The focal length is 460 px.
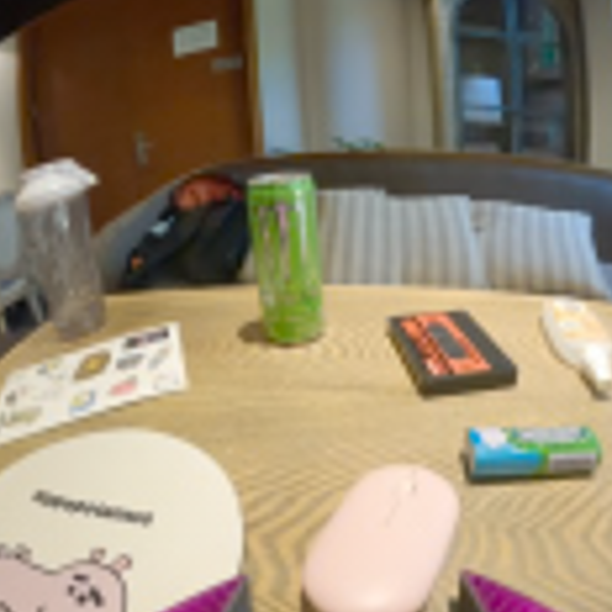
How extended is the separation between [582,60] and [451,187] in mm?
1648

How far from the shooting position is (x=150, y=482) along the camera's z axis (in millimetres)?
269

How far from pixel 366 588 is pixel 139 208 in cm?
150.8

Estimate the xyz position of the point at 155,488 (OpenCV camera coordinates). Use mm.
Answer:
(-97, 110, 264)

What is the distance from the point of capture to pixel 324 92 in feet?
8.703

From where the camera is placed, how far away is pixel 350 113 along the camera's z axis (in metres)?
2.674

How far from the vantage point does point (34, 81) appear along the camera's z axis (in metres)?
2.857

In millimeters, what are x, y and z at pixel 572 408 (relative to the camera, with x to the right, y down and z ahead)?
(198, 68, 296)

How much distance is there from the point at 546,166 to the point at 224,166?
110.6 cm

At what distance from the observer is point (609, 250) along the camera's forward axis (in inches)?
46.66

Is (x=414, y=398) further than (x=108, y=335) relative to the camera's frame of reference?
No

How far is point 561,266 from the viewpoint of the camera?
1.008 metres

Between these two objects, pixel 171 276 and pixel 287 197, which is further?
pixel 171 276

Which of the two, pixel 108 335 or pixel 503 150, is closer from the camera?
pixel 108 335

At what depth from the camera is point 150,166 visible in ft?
10.028

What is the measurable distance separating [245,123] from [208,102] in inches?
12.23

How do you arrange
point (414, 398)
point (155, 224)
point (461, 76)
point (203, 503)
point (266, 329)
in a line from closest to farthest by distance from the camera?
point (203, 503)
point (414, 398)
point (266, 329)
point (155, 224)
point (461, 76)

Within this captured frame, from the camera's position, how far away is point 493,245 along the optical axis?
1139 millimetres

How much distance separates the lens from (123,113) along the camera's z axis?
2930 millimetres

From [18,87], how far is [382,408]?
3929 millimetres

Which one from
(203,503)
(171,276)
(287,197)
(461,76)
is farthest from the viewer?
(461,76)

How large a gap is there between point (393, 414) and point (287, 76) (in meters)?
2.840

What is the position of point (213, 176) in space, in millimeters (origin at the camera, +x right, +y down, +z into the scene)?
(-339, -487, 1635)
